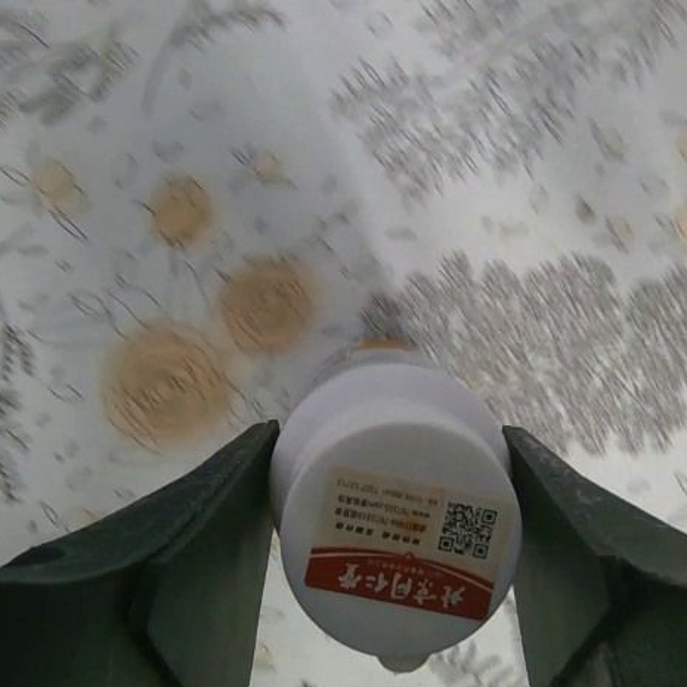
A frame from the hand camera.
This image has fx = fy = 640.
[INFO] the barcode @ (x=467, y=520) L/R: Right
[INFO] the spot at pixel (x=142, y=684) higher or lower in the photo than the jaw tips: Lower
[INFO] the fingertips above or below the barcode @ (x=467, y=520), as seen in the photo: Above
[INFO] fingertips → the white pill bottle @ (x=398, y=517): 49 millimeters
